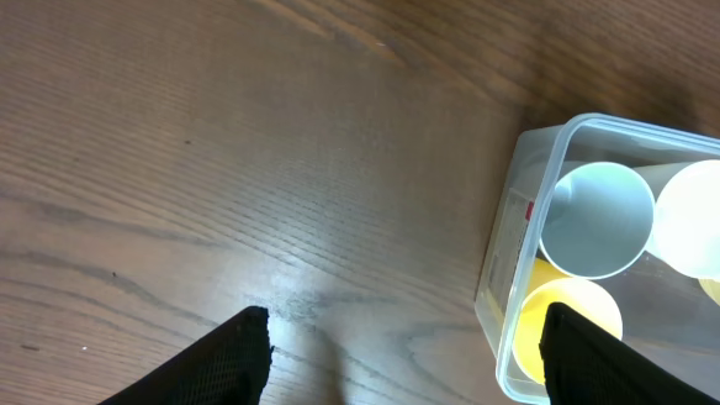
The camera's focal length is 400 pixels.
camera-to-container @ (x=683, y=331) distance (cm): 37
the container in-plane end effector correction (cm; positive means left and down): [-27, 22]
lateral correction for the yellow cup @ (x=555, y=287) (cm; positive means left): -11
